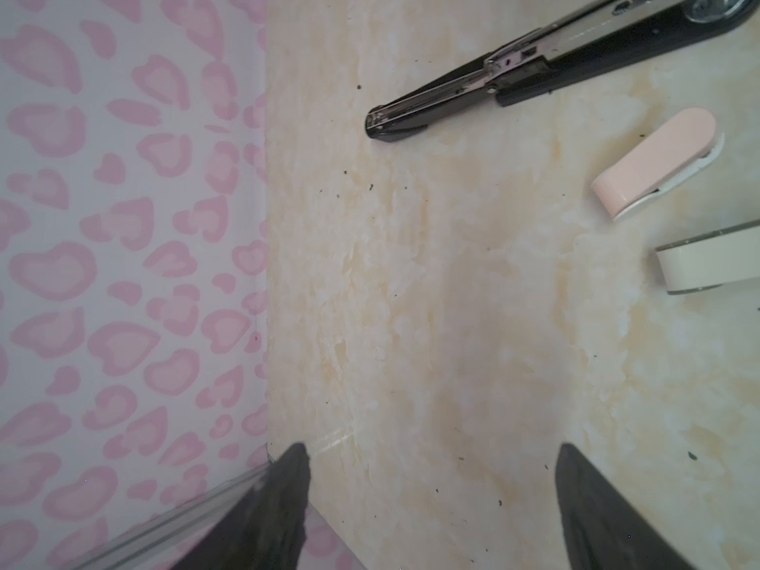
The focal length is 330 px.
[request] Should the small pink stapler at (x=685, y=145) be moved right or left so that it lands in the horizontal middle of the photo?
[reply] left
[request] which way should the black stapler at (x=665, y=13) move sideways to be horizontally centered in the image? one word please.
[reply] left
[request] Looking from the small pink stapler at (x=685, y=145) in the image, is the black stapler at (x=665, y=13) up or down?
[reply] up
